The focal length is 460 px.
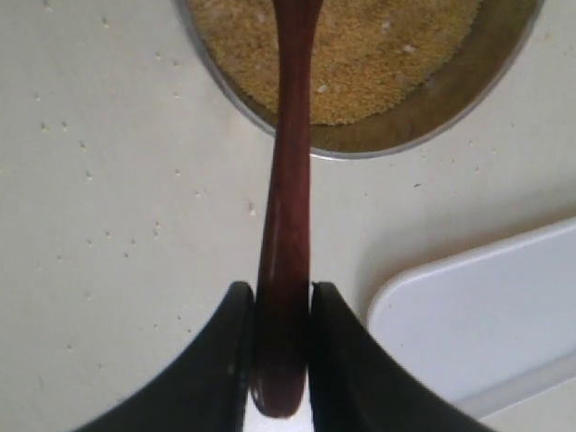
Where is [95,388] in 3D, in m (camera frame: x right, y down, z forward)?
(-0.107, 0.096, 0.261)

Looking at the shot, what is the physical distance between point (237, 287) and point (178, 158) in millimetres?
117

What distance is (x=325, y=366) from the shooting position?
3.47 inches

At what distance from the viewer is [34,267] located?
0.21m

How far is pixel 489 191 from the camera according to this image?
0.999 ft

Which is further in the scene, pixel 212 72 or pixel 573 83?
pixel 573 83

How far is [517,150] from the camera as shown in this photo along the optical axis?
0.30 metres

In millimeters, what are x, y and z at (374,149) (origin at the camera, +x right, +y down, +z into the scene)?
(33, -26, 175)

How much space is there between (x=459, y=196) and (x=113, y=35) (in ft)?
0.73

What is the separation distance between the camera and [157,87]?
195 mm

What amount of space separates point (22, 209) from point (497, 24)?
212mm

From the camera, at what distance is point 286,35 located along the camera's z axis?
117 mm

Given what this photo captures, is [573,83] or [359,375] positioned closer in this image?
[359,375]

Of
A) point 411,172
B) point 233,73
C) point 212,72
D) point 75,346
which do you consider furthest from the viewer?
point 411,172

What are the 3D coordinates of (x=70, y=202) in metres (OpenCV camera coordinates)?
(-0.098, -0.006, 0.206)

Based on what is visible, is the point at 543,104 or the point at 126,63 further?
the point at 543,104

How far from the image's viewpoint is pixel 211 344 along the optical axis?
8.7 centimetres

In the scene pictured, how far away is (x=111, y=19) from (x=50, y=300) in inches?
5.32

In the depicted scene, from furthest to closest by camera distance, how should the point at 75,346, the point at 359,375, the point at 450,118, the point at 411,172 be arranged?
the point at 411,172 → the point at 75,346 → the point at 450,118 → the point at 359,375

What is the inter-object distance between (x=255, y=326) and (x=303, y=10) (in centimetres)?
8.0

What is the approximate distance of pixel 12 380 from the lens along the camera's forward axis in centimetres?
23.9

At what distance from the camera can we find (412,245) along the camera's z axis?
11.86 inches

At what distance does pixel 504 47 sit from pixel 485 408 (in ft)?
1.17
